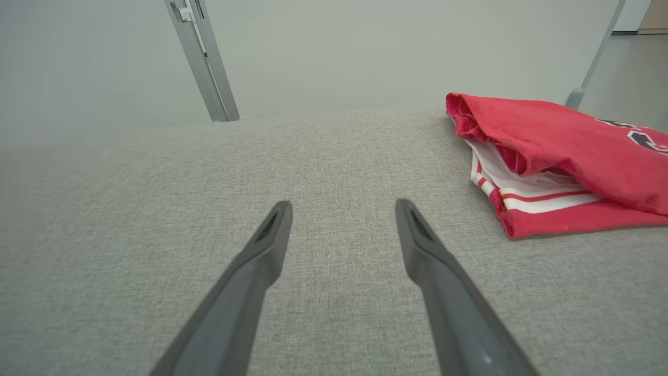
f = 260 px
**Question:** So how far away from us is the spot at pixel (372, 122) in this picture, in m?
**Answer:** 0.316 m

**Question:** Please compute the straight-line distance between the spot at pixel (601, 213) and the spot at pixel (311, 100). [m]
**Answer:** 0.602 m

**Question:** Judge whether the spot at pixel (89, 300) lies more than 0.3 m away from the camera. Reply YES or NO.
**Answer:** NO

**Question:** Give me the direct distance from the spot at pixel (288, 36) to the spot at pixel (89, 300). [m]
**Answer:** 0.586 m

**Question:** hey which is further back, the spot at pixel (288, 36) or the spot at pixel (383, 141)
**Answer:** the spot at pixel (288, 36)

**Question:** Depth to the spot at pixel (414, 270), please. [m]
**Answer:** 0.085 m

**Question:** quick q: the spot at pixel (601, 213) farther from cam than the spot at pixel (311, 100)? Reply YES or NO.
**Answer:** NO

